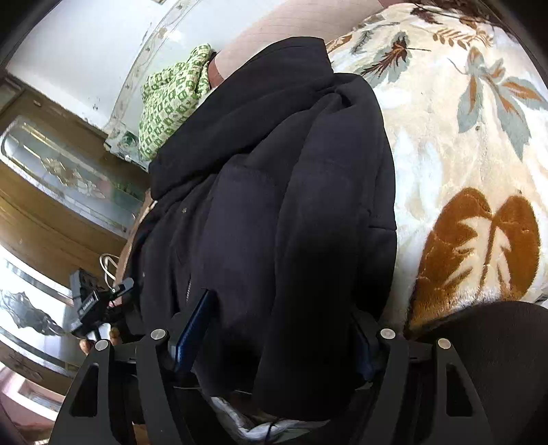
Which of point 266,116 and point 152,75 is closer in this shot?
point 266,116

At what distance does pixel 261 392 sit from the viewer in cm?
8.1

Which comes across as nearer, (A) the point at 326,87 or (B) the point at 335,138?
(B) the point at 335,138

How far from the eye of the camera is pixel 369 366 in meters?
0.061

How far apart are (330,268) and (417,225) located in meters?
0.066

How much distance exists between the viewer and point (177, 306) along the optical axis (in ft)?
0.681

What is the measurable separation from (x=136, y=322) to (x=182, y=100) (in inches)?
27.72

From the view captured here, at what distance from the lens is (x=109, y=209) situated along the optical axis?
0.994 m

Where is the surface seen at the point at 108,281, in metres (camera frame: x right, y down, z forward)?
(-0.804, 0.228, 0.794)

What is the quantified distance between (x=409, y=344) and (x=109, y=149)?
58.51 inches

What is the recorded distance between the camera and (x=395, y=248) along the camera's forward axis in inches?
3.99

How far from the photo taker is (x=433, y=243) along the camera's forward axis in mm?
89

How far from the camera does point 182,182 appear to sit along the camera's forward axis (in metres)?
0.335

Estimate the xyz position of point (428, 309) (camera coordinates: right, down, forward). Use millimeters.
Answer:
(78, 36, 77)

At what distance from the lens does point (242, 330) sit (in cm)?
10.7

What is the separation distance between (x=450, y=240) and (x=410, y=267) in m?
0.028

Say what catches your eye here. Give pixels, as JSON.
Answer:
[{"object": "blanket", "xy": [462, 154]}, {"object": "coat", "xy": [274, 170]}]

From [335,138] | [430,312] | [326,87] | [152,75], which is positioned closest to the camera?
[430,312]
